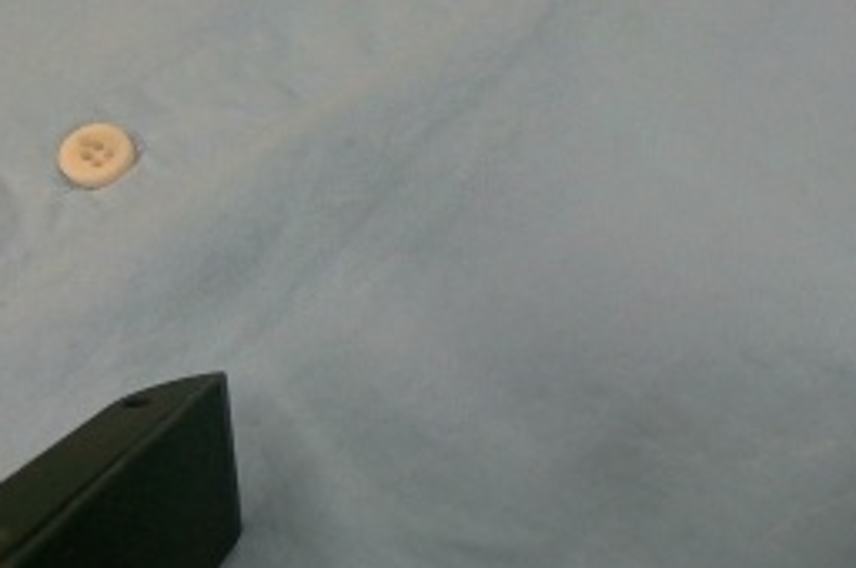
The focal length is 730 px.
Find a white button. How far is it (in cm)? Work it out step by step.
Location: (95, 152)
Edge pixels: (58, 157), (135, 157)
Span in the image = 135 - 58 = 77 px
Actual span: about 1.3 cm
Distance from the camera = focal length * actual span / span in the image = 730 * 1.3 / 77 = 12.3 cm
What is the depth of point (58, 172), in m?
0.118
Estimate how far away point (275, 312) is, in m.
0.107
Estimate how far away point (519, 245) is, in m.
0.112
